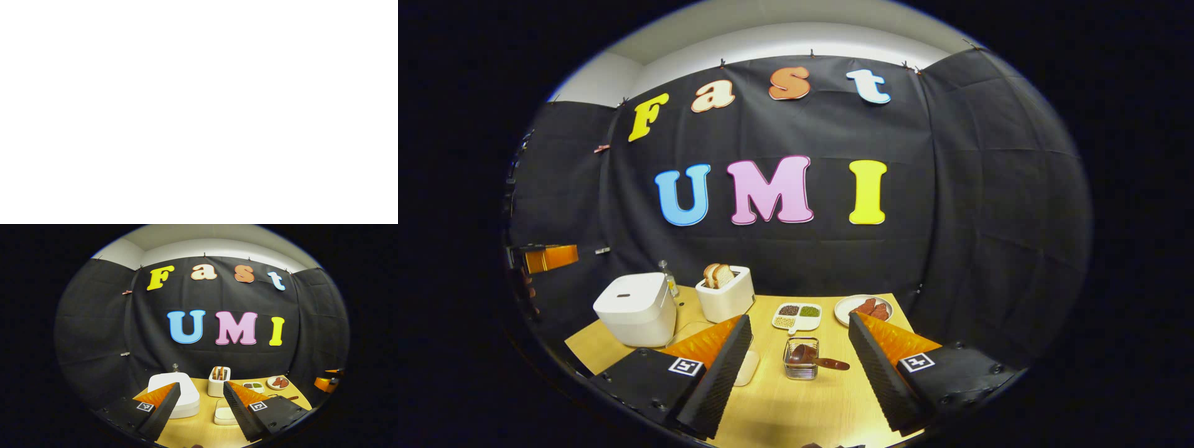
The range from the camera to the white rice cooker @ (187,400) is 32.4 centimeters.
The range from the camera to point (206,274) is 71.8 centimeters.
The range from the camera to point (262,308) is 66.9 centimeters.
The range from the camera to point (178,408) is 29.4 centimeters.
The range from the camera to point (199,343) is 82.3 centimeters.
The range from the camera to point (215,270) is 70.3 centimeters.
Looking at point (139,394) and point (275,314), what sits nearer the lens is point (139,394).
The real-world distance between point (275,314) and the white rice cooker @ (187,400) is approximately 91.3 centimeters.
